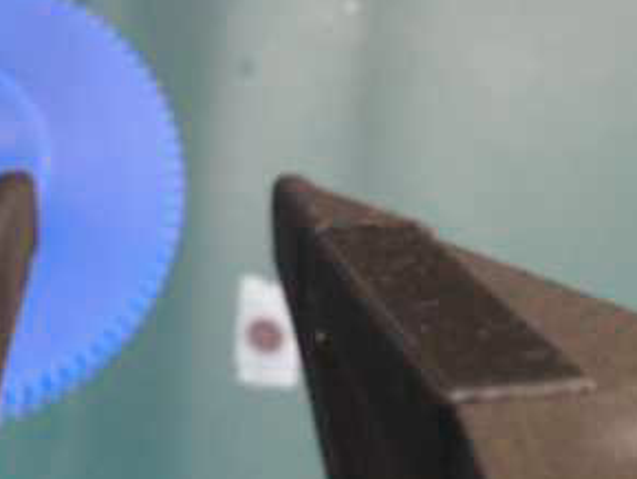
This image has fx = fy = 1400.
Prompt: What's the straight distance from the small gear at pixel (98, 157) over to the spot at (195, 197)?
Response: about 6.7 cm

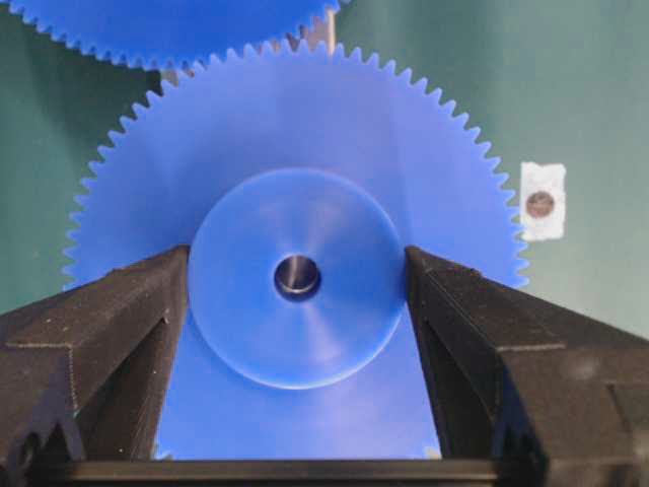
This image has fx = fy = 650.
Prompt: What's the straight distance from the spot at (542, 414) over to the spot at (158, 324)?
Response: about 9.1 cm

